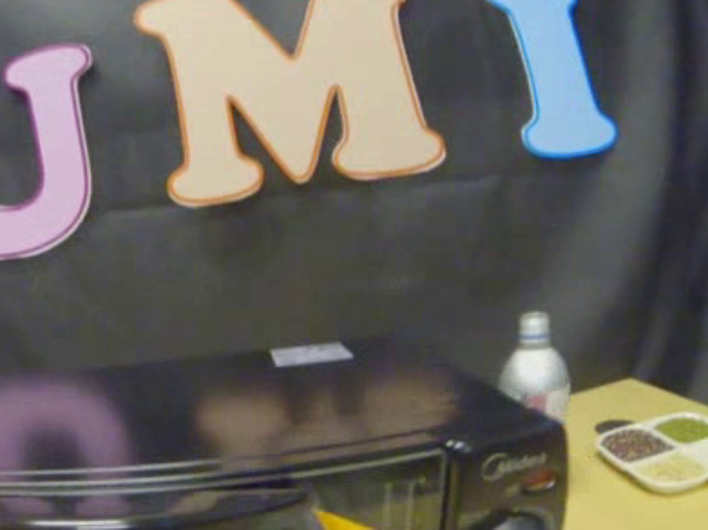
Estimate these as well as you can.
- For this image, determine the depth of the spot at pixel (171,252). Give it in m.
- 0.709 m
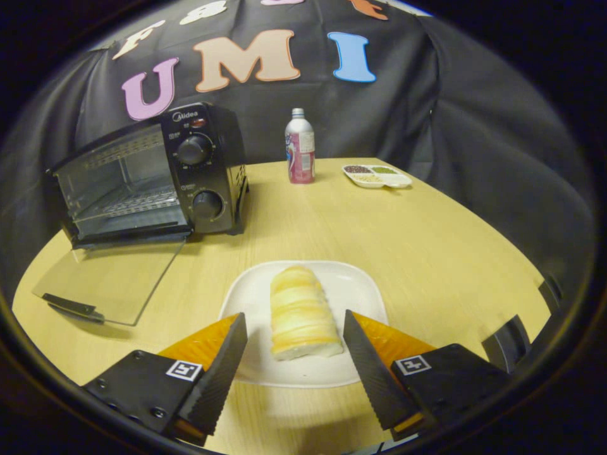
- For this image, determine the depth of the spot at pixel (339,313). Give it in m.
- 0.170 m
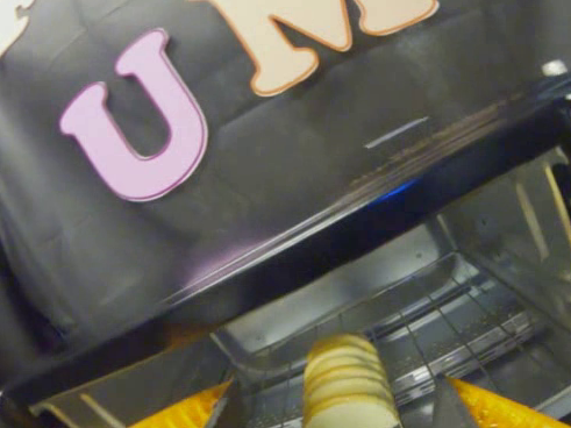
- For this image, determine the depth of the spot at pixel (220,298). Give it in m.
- 0.116 m
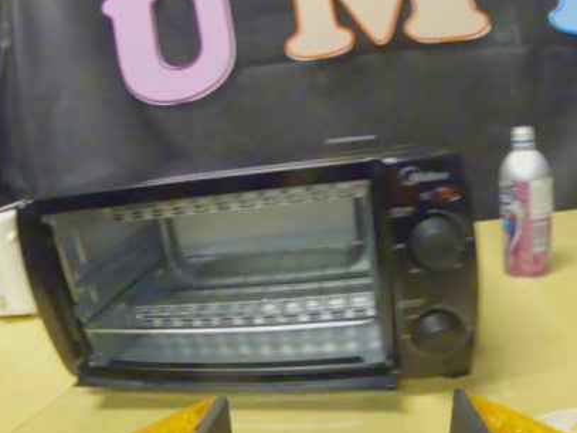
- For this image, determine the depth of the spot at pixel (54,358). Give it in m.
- 0.473 m
